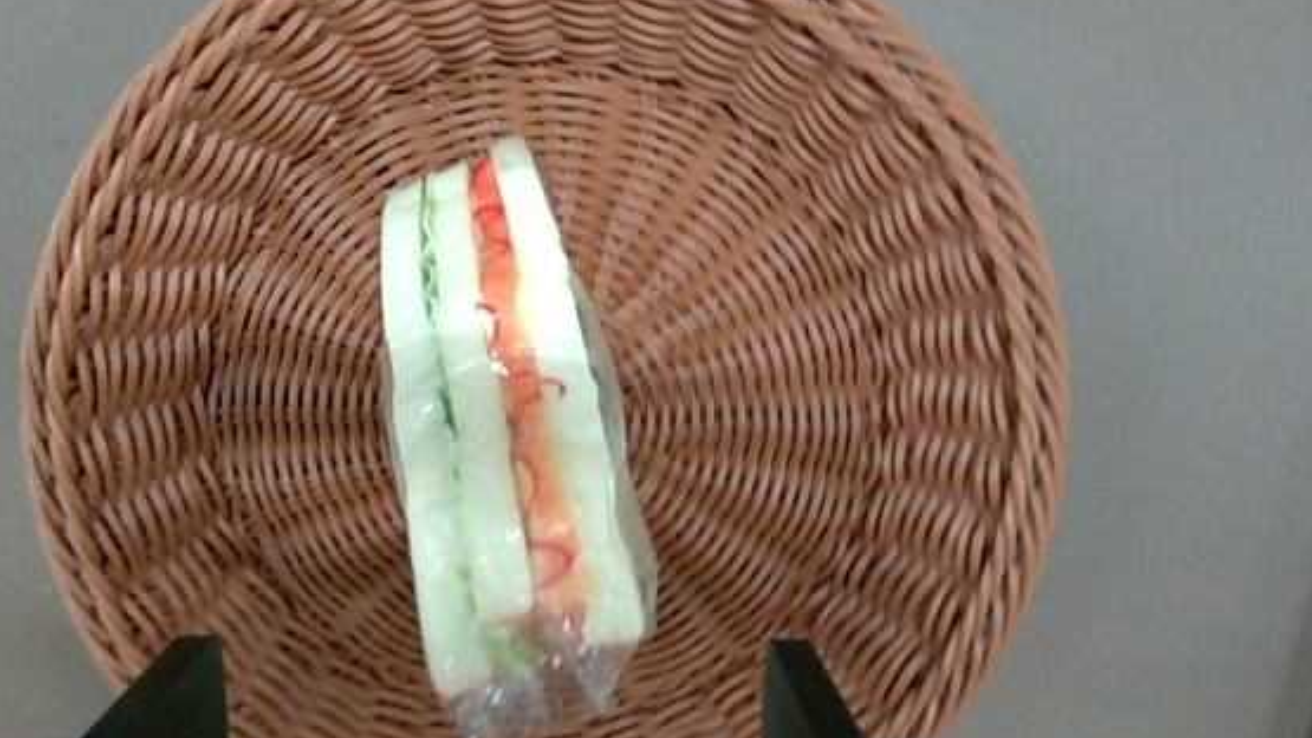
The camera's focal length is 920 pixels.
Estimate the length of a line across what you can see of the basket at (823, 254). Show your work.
Real size: about 29.1 cm
Edges: (115, 683), (968, 100)
Size in the image = sqrt((968 - 115)^2 + (683 - 100)^2) = 1033 px
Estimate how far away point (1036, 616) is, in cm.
32.4
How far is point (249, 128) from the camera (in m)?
0.27
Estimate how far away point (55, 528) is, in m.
0.26
